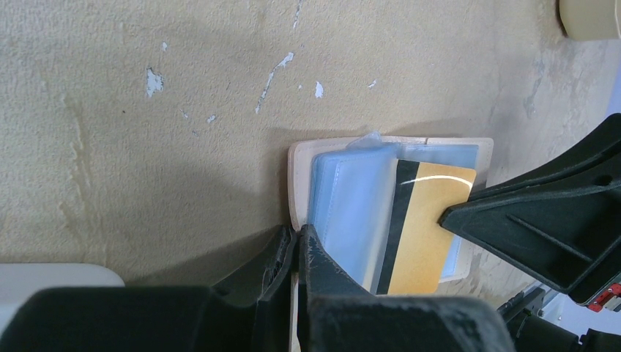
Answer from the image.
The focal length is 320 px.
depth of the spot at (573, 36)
31.7 cm

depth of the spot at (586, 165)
17.5 cm

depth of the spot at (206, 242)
12.8 cm

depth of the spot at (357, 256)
16.4 cm

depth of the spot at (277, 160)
14.1 cm

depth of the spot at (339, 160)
14.4 cm

